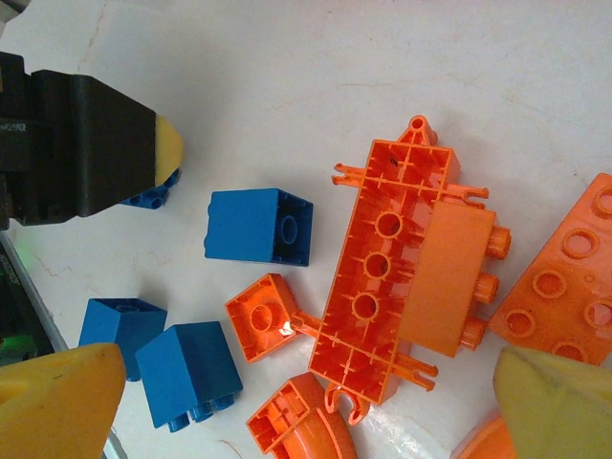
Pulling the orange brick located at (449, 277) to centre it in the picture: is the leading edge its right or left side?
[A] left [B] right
A
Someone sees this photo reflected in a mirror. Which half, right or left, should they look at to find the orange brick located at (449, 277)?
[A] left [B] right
A
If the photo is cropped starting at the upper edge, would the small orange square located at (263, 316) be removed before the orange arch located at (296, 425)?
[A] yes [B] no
A
